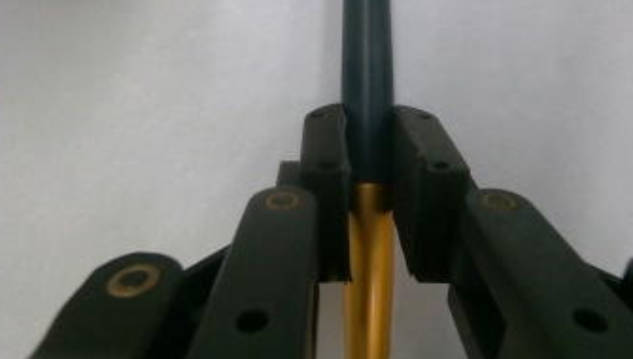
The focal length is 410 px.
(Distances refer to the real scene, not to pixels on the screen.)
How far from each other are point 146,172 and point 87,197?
0.057 feet

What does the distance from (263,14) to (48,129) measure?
0.211ft

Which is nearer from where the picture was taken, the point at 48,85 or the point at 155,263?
the point at 155,263

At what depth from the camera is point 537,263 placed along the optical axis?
2.54 inches

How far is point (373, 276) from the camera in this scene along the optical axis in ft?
0.320

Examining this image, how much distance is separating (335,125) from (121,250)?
0.069 meters

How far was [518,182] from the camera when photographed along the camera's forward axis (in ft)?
0.352

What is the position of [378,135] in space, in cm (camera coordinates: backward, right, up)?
(-9.6, 1.5, 1.0)

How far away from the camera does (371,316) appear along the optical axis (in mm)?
98

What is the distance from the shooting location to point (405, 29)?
10.5 cm

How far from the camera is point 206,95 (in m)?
0.109

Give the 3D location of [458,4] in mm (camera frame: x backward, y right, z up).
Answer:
(-104, 37, 45)

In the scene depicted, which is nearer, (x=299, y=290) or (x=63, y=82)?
(x=299, y=290)

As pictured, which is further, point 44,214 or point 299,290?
point 44,214

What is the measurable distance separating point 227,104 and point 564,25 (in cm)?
9.1

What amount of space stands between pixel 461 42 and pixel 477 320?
0.069 meters

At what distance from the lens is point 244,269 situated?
6.5 centimetres

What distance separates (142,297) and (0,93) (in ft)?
0.281

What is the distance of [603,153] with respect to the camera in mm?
105

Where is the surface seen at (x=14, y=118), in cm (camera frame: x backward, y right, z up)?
(-11.2, -7.9, 1.6)

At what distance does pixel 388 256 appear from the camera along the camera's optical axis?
9.8cm
